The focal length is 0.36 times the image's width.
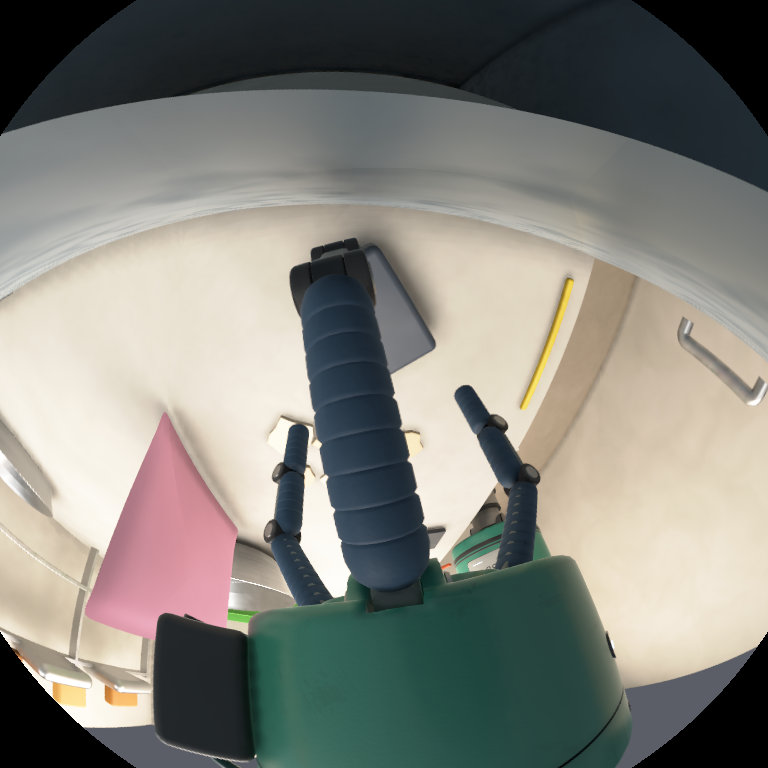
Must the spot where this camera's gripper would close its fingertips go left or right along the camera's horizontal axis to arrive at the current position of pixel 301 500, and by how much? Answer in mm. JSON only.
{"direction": "left", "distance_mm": 39}

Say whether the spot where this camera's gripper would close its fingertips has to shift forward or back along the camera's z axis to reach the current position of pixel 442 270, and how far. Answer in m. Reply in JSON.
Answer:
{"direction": "forward", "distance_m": 0.096}

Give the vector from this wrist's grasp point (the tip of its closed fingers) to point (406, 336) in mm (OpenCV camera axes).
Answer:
(32, -40, 98)

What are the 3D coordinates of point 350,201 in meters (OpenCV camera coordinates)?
(-0.023, -0.128, 0.163)

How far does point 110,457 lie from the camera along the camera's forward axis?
36.1 cm

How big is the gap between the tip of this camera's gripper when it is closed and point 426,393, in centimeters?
20.3

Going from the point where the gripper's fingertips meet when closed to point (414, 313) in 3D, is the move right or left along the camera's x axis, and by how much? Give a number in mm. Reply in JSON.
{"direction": "right", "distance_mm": 39}

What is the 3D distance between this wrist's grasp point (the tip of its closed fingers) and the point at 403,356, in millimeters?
117

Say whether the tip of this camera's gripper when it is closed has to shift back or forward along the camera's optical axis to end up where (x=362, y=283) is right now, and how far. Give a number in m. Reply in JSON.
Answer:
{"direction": "back", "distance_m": 0.120}

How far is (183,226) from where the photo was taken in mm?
196

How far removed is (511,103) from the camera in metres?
0.38

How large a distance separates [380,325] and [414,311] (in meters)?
0.04

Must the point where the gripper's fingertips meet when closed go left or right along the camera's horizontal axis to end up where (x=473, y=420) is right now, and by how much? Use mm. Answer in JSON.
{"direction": "right", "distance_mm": 66}

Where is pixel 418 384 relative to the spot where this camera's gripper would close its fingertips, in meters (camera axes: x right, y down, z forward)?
(0.054, 0.009, 0.180)

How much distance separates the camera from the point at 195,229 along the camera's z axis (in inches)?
7.95

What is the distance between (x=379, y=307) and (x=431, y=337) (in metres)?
0.07

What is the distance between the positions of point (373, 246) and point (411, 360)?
0.12m

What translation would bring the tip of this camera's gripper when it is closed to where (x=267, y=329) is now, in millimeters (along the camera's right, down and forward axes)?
(-120, -52, 107)

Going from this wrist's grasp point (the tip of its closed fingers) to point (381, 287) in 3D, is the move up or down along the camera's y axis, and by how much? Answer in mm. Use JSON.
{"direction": "up", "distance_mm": 80}

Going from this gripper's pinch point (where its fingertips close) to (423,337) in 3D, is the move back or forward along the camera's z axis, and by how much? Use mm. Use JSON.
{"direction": "forward", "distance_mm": 101}
